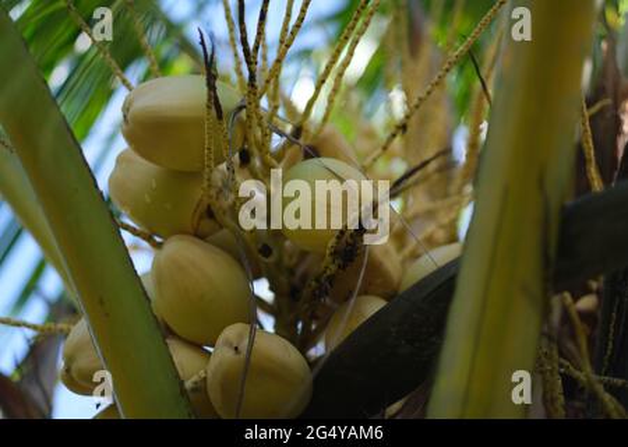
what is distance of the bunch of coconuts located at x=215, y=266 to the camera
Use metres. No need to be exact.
3.11 metres
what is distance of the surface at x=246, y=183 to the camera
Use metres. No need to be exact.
3.15 metres
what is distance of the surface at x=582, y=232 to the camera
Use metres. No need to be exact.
2.61 metres
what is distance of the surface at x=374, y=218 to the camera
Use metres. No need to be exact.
3.04 metres
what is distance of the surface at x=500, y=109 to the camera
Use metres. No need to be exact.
2.62 metres
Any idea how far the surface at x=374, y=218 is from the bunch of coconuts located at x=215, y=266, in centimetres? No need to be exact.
31 centimetres
